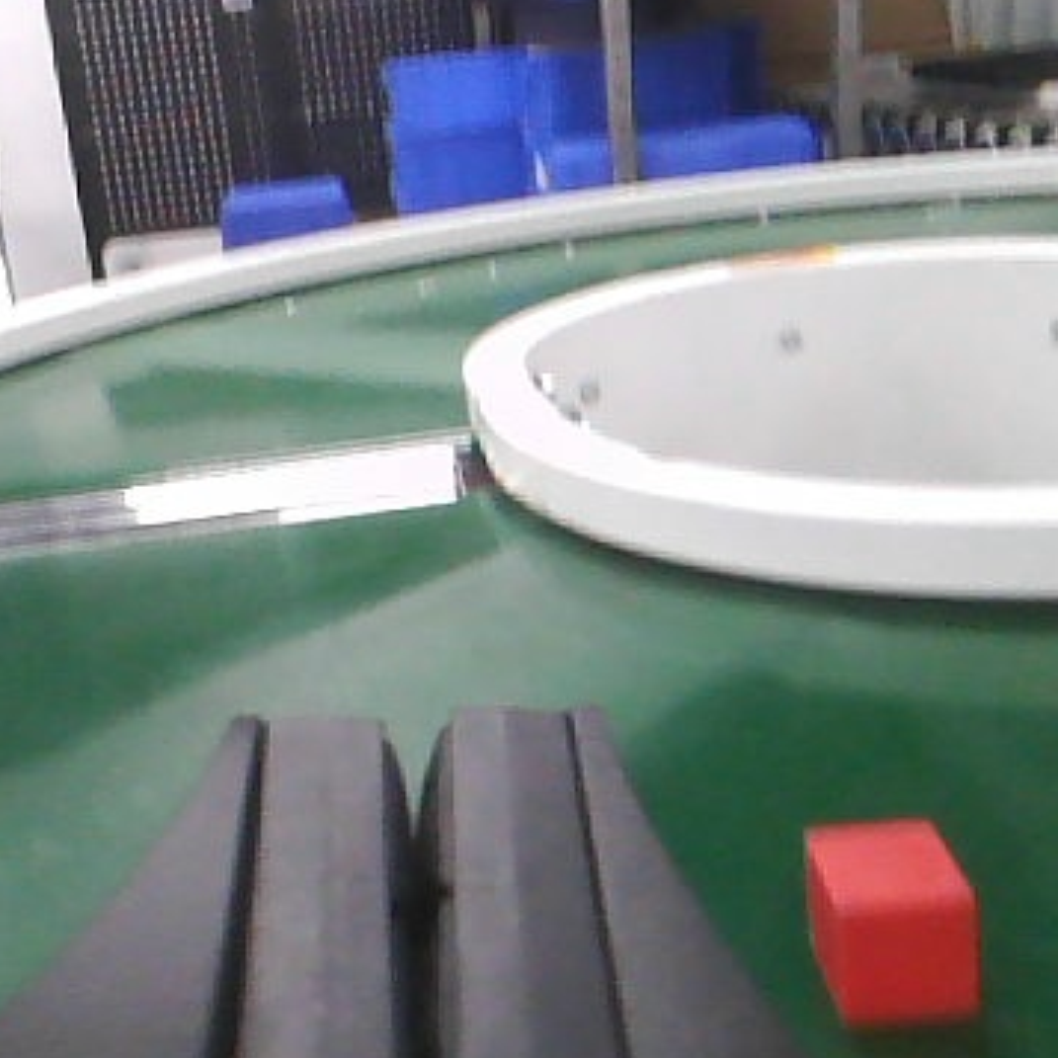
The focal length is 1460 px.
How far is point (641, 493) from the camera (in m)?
0.685
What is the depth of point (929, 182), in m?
1.659
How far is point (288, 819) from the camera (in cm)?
10.4
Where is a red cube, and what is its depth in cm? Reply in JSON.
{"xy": [893, 899], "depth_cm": 37.2}
